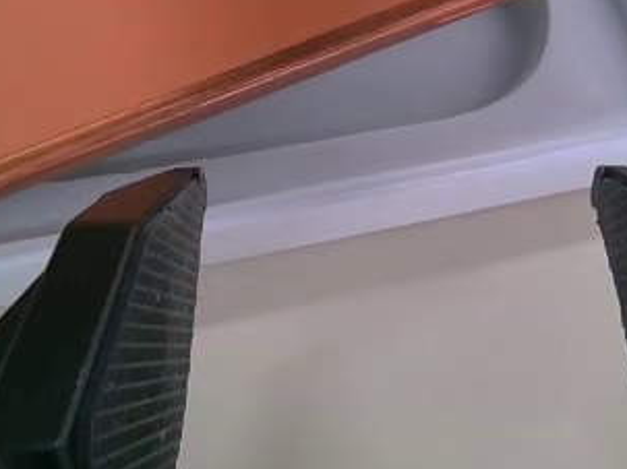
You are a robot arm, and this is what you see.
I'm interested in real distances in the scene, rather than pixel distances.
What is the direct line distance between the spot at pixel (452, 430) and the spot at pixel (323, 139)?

around 2.3in

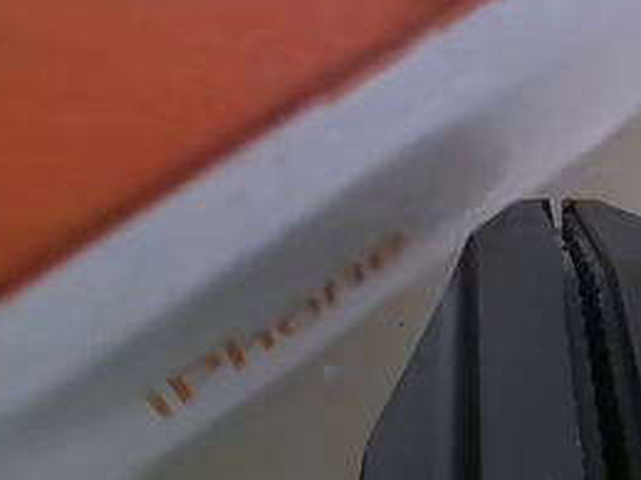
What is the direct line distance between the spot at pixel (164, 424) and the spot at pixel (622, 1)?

around 2.7in

